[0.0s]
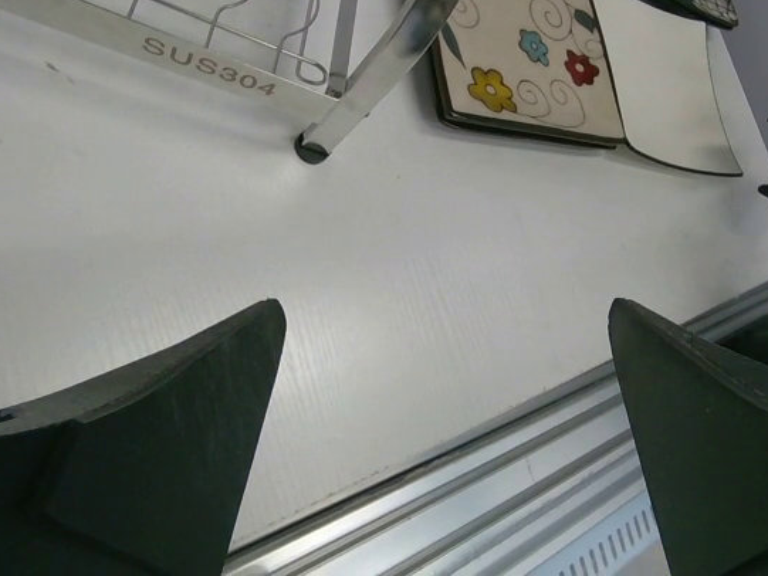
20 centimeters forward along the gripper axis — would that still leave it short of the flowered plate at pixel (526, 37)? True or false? True.
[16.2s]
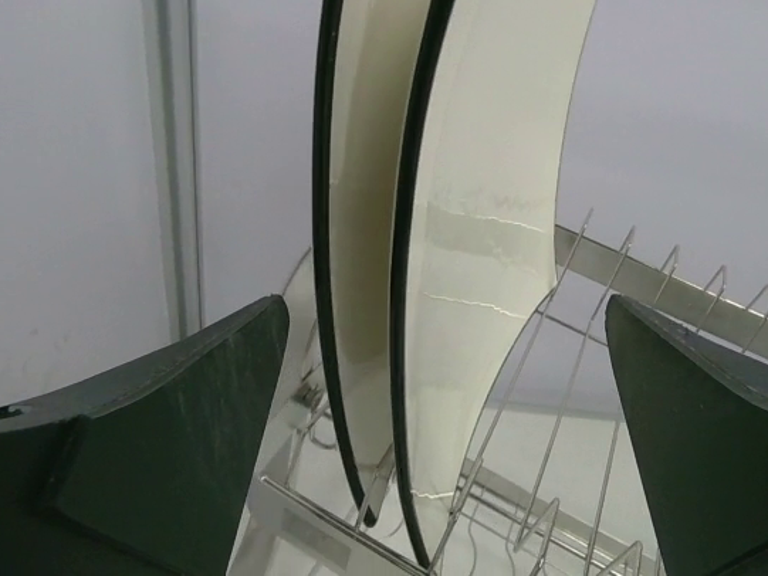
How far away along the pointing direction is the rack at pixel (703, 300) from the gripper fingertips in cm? 12.2
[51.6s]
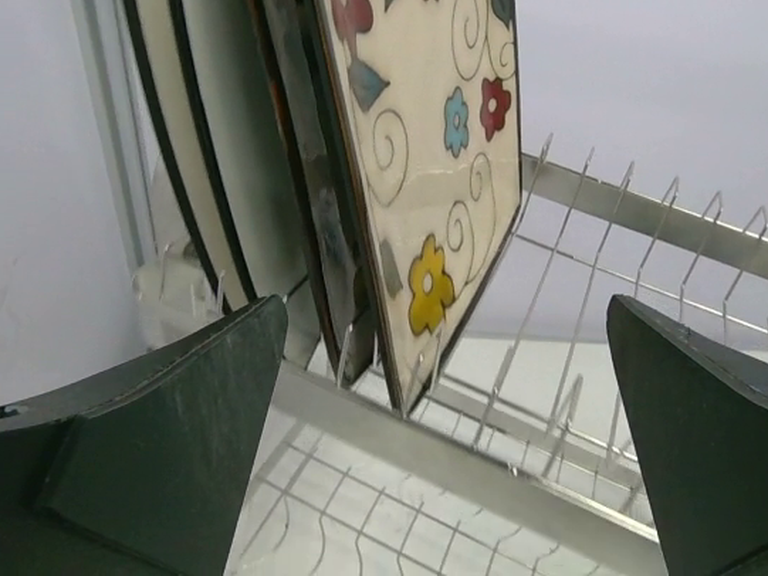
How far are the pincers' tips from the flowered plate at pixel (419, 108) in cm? 12.1
